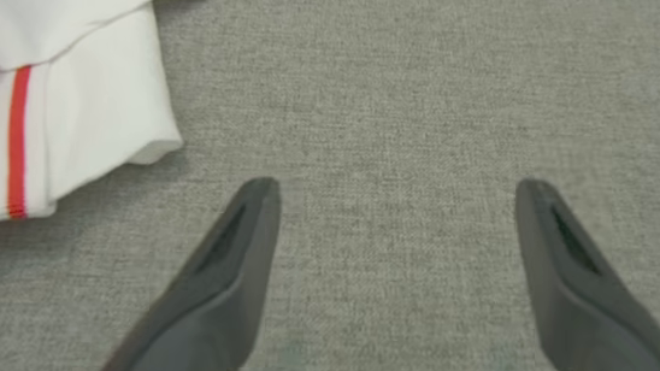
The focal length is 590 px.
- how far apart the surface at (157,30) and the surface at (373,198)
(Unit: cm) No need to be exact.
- Measured in 3D, the distance from the surface at (157,30) to the surface at (373,198) is 9 centimeters.
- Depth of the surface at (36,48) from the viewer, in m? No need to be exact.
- Seen from the camera, the surface at (36,48) lies at a depth of 0.18 meters.
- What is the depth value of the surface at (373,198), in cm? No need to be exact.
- In this image, the depth of the surface at (373,198) is roughly 16 centimeters.
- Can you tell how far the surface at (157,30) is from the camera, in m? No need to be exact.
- Along the camera's viewing axis, the surface at (157,30) is 0.19 meters out.
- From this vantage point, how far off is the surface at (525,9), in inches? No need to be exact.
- The surface at (525,9) sits 8 inches from the camera.
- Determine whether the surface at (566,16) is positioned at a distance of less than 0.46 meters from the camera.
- yes
